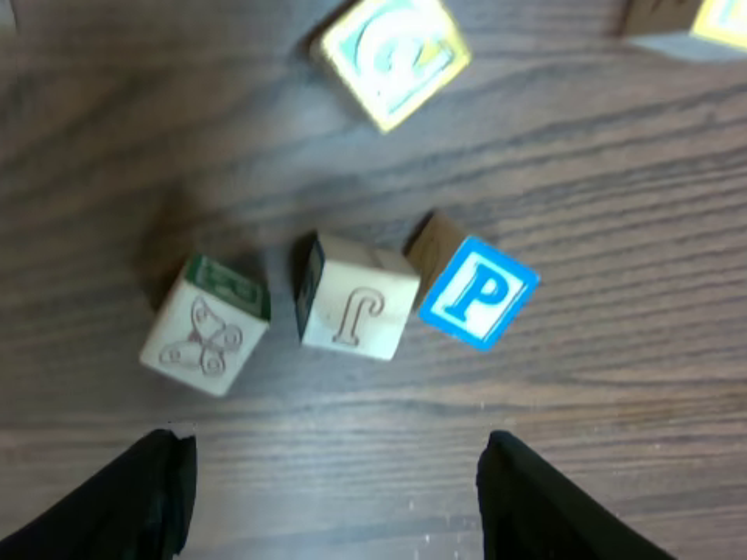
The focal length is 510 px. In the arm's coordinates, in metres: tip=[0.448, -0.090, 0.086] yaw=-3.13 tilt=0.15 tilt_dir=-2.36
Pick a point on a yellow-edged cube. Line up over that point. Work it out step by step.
Yellow-edged cube: pixel (394, 56)
Where the gripper would land: (291, 302)
Offset right in the image ≈ 0.026 m
Offset up in the image ≈ 0.075 m
Image right, in the arm's axes = (cos(yaw), sin(yaw)) = (cos(-3.13), sin(-3.13)) = (-1.000, -0.012)
Image up, in the arm's axes = (-sin(yaw), cos(yaw)) = (0.012, -1.000)
Move = offset right × image right + offset up × image up = 0.026 × (-1.000, -0.012) + 0.075 × (0.012, -1.000) = (-0.025, -0.075) m
Target = tip + move = (0.448, -0.090) + (-0.025, -0.075) = (0.423, -0.165) m
Length of the move = √((-0.025)² + (-0.075)²) = 0.079 m
Already lined up (within 0.02 m)? 0.079 ≥ 0.02, so no
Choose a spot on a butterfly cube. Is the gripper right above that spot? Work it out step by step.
Butterfly cube: pixel (206, 324)
Where the gripper would land: (291, 302)
Offset right in the image ≈ -0.026 m
Offset up in the image ≈ 0.001 m
Image right, in the arm's axes = (cos(yaw), sin(yaw)) = (cos(-3.13), sin(-3.13)) = (-1.000, -0.012)
Image up, in the arm's axes = (-sin(yaw), cos(yaw)) = (0.012, -1.000)
Move = offset right × image right + offset up × image up = -0.026 × (-1.000, -0.012) + 0.001 × (0.012, -1.000) = (0.026, -0.001) m
Target = tip + move = (0.448, -0.090) + (0.026, -0.001) = (0.474, -0.091) m
Length of the move = √(0.026² + (-0.001)²) = 0.026 m
Lined up (within 0.02 m)? 0.026 ≥ 0.02, so no
